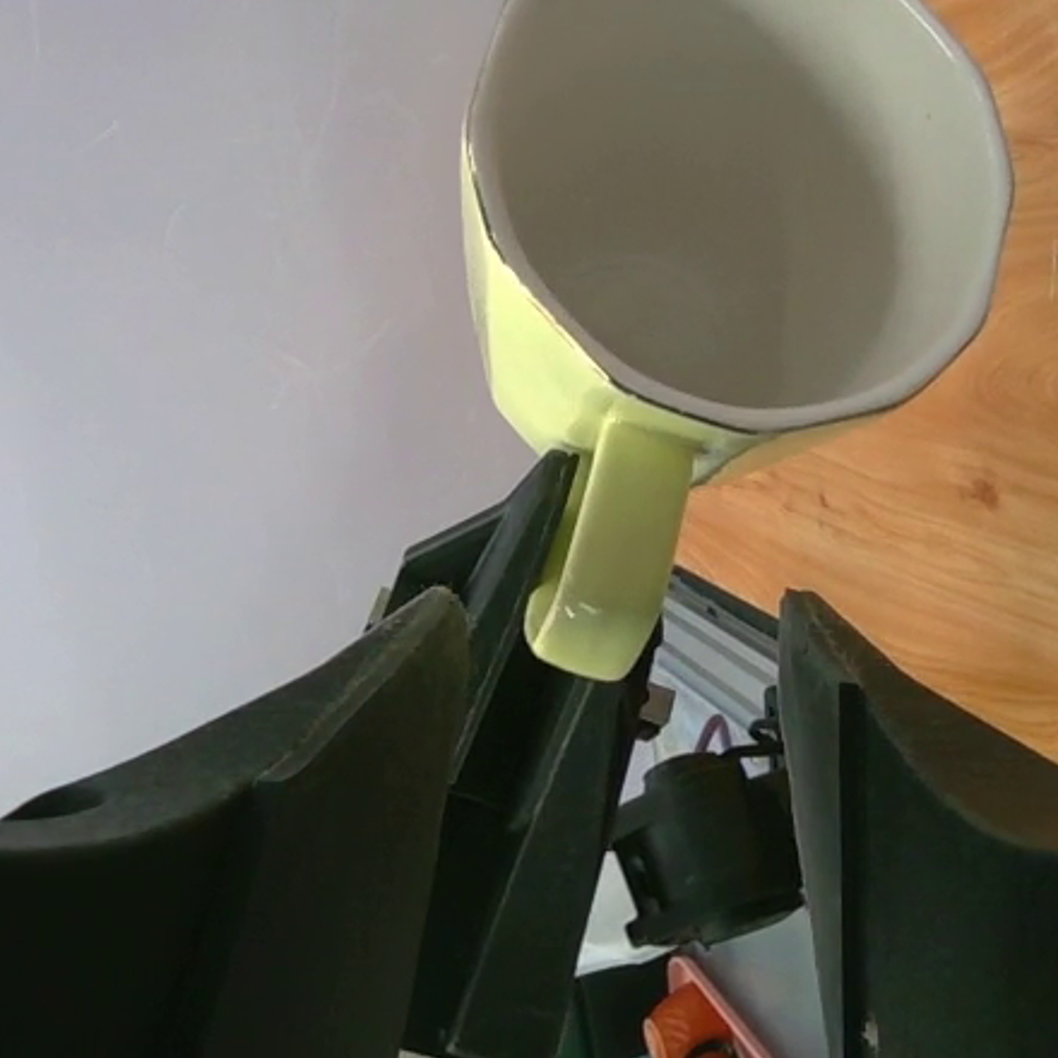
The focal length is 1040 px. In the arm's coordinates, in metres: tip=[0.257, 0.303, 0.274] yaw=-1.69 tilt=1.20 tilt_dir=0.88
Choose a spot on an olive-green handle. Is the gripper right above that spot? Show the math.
Olive-green handle: pixel (597, 604)
Going straight down, the gripper lands at: (620, 614)
Gap right in the picture ≈ -0.002 m
Gap up in the picture ≈ 0.002 m
Picture right, in the arm's axes = (cos(yaw), sin(yaw)) = (cos(-1.69), sin(-1.69)) = (-0.119, -0.993)
Picture up, in the arm's axes = (-sin(yaw), cos(yaw)) = (0.993, -0.119)
Move = gap right * picture right + gap up * picture up = -0.002 * (-0.119, -0.993) + 0.002 * (0.993, -0.119) = (0.002, 0.002) m
New position = tip + move = (0.257, 0.303) + (0.002, 0.002) = (0.259, 0.305) m
Distance to move = sqrt(0.002^2 + 0.002^2) = 0.003 m
Lined up (within 0.02 m)? 0.003 < 0.02, so yes
